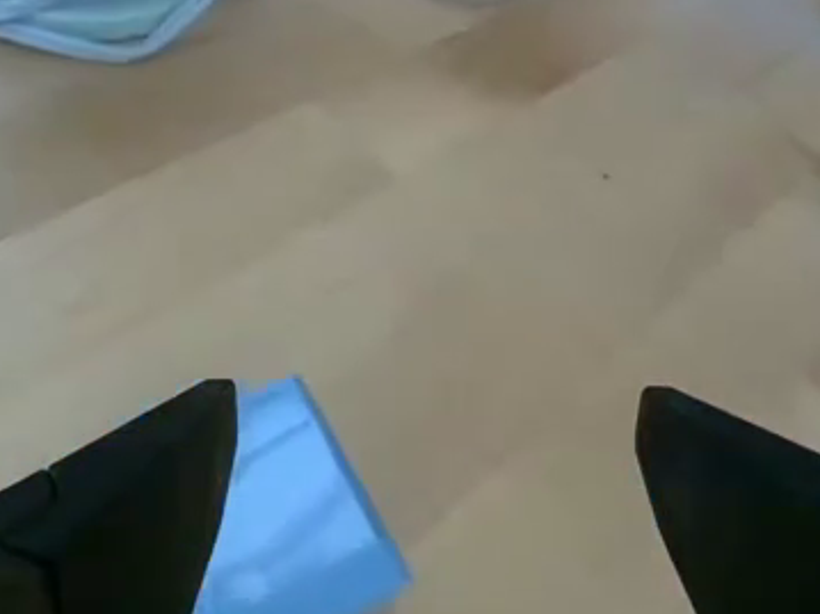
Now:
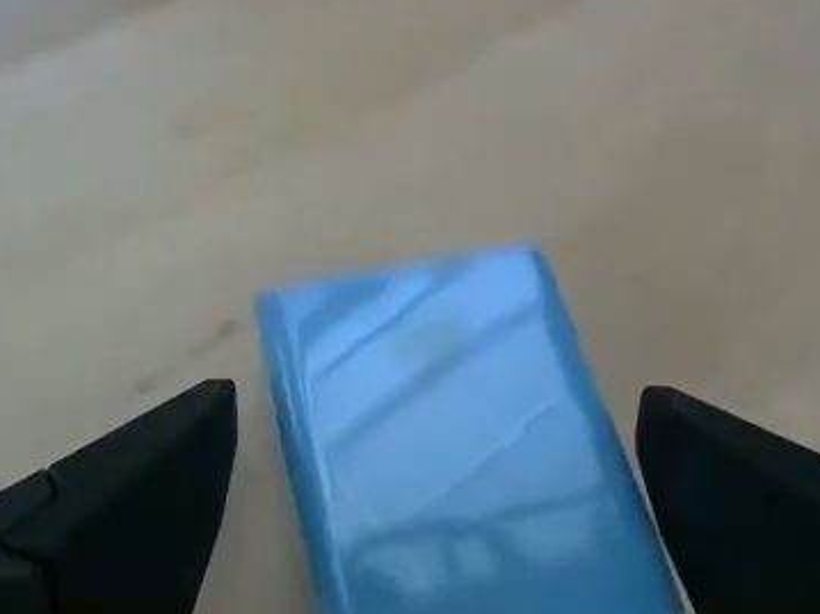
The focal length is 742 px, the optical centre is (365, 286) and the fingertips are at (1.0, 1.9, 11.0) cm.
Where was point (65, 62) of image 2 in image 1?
out of view
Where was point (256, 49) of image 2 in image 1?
[122, 246]
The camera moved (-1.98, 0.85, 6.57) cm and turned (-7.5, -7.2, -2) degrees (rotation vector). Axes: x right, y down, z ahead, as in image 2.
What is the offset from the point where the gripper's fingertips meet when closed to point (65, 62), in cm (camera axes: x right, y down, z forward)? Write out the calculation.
In image 1: out of view, so can't triangulate
Estimated depth ≈ 15.0 cm
Right of the camera = (x - centre x) × depth / focal length = (65 - 365) × 15.0 / 742 = -6.1 cm
Down from the camera = (y - centre y) × depth / focal length = (62 - 286) × 15.0 / 742 = -4.5 cm
Offset = (right, down, depth) - fingertips = (-6.1, -4.5, 15.0) - (1.0, 1.9, 11.0) = (-7.1, -6.4, 4.0) cm
Between the fingers? no
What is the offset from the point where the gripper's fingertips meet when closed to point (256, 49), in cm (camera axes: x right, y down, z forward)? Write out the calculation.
In image 1: (122, 246)
Lens distortion: small
Without the rotation = (122, 246) rotated by (7.5, 7.2, 2) degrees = (222, 143)
Disparity in y = 143 - 49 = 94 px
Pixels from centre = 143 - 286 = -143 px
Depth = (focal length × move down - pixels from centre × move ahead) / disparity = (742 × 0.85 - (-143) × 6.57) / 94 = (630.7 - (-939.51)) / 94 = 1570.21 / 94 = 16.7 cm
Right of the camera = (x - centre x) × depth / focal length = (256 - 365) × 16.7 / 742 = -2.5 cm
Down from the camera = (y - centre y) × depth / focal length = (49 - 286) × 16.7 / 742 = -5.3 cm
Offset = (right, down, depth) - fingertips = (-2.5, -5.3, 16.7) - (1.0, 1.9, 11.0) = (-3.5, -7.2, 5.7) cm
Between the fingers? no
